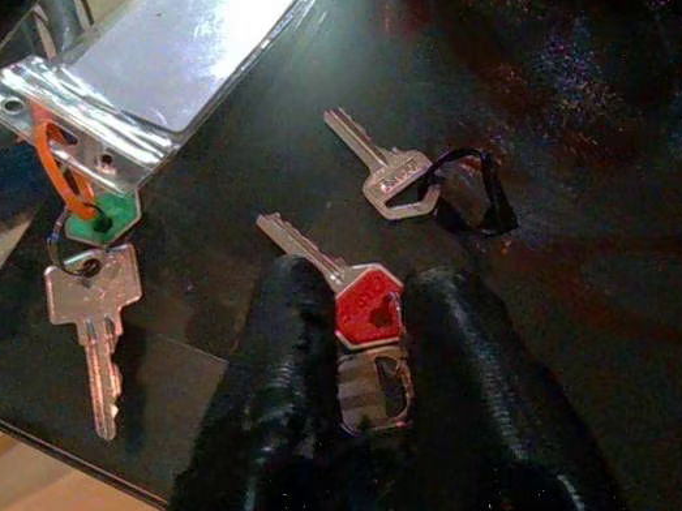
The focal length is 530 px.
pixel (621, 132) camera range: 15 centimetres
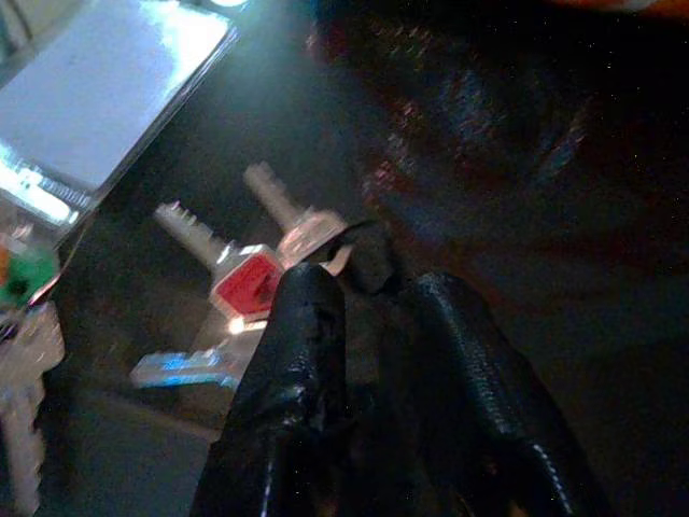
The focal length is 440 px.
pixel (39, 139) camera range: 14 centimetres
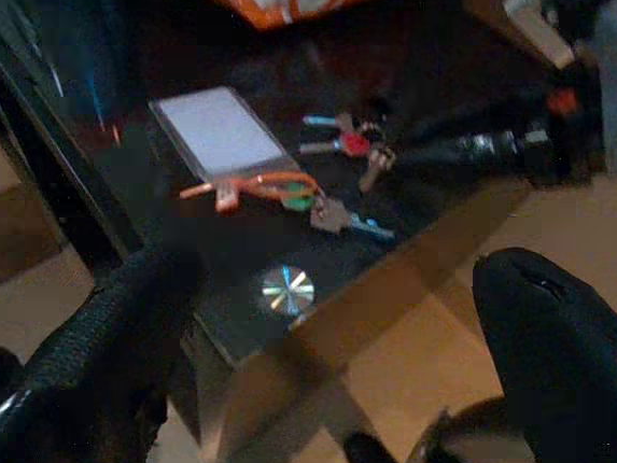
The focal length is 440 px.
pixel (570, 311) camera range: 7 centimetres
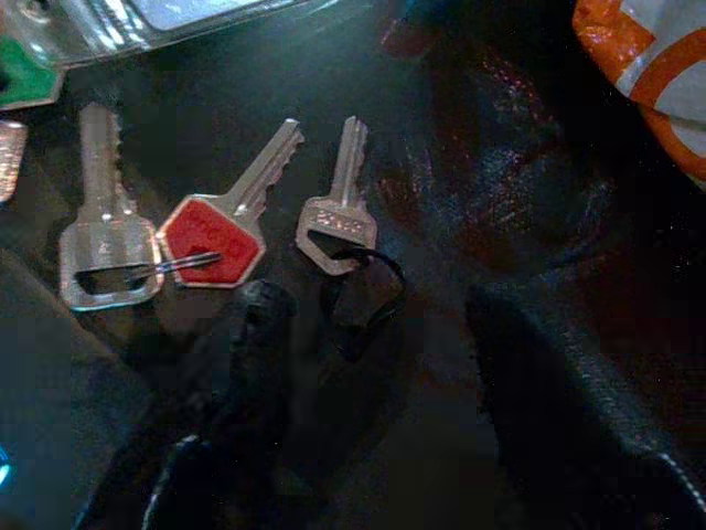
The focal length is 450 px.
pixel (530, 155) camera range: 15 centimetres
